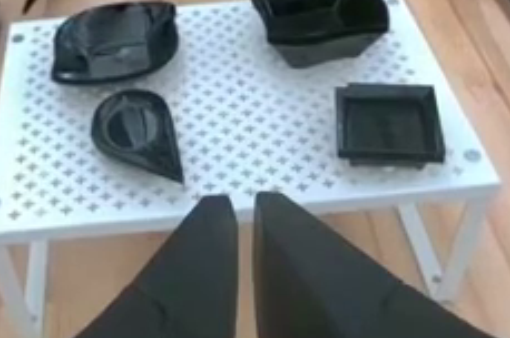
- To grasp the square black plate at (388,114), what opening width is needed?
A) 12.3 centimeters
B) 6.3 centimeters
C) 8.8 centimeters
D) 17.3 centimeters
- B)
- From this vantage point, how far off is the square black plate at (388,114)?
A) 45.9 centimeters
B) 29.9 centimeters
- A)
